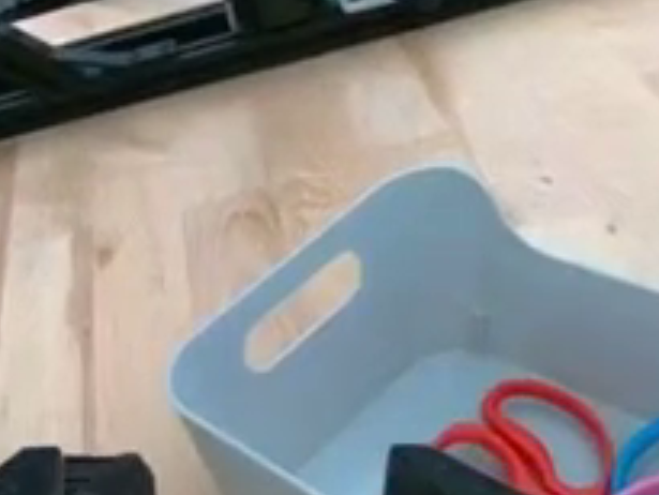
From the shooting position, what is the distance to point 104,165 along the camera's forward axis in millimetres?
576

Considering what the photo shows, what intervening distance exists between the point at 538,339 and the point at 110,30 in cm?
40.7

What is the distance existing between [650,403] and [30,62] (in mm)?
405

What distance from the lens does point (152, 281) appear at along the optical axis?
0.483 m

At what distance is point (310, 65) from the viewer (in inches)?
24.61

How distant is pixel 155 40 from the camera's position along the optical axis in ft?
2.155

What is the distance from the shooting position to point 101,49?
0.651 meters

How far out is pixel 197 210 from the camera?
1.717 ft

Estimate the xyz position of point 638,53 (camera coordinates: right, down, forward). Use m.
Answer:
(0.150, -0.097, 0.570)

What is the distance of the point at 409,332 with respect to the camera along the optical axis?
1.297 ft

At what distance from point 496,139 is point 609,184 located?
6.6cm

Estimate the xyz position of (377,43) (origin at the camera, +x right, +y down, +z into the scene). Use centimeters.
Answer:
(2.4, -11.9, 63.5)

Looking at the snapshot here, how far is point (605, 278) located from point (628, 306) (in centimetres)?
1.1

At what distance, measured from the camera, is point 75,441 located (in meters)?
0.404

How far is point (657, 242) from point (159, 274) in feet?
0.696

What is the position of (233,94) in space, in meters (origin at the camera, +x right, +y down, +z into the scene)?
(-0.059, -0.089, 0.618)

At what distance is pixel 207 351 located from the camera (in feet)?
1.052

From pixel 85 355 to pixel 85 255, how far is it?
0.077 meters
